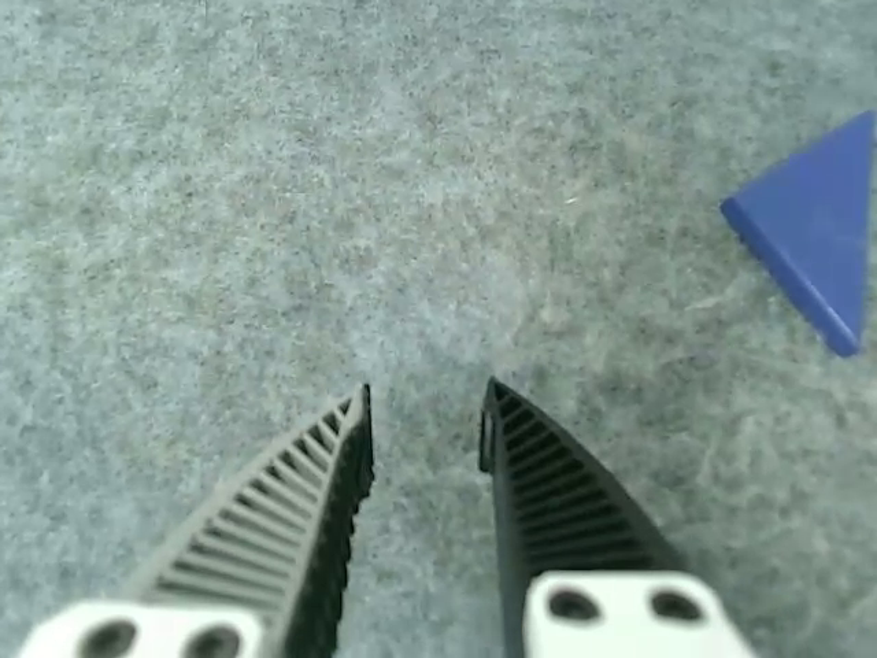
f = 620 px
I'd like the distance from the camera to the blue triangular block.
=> Its depth is about 149mm.
